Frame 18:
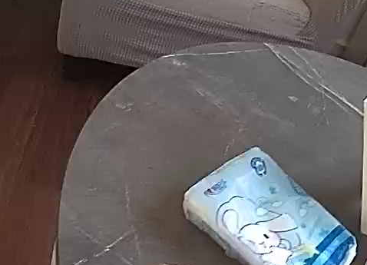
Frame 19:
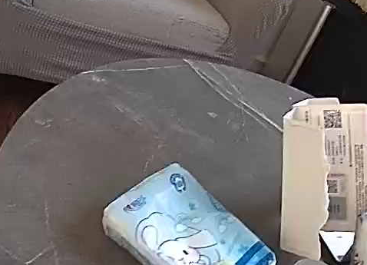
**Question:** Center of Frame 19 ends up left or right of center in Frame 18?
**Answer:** right

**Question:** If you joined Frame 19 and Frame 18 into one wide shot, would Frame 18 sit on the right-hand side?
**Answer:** no

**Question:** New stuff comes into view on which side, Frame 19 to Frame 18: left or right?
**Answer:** left

